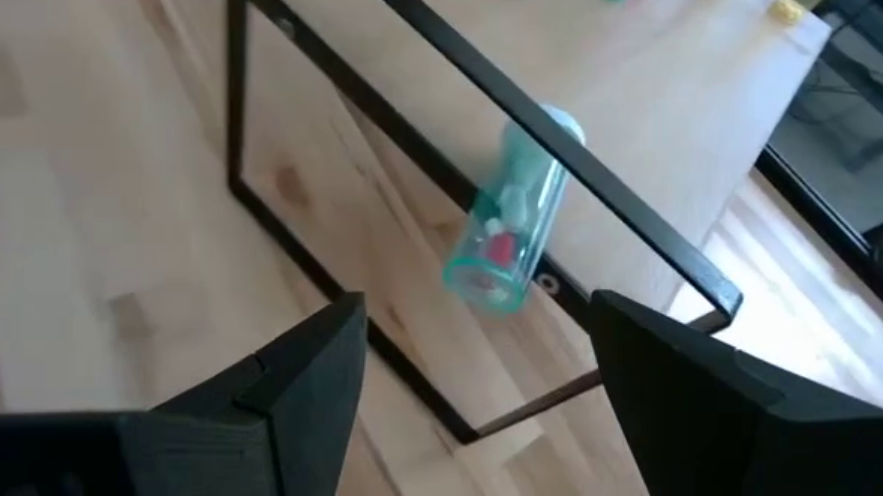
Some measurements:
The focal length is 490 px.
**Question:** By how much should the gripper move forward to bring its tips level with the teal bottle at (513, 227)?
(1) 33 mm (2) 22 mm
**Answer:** (1)

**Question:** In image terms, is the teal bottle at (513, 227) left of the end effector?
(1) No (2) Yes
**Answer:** (1)

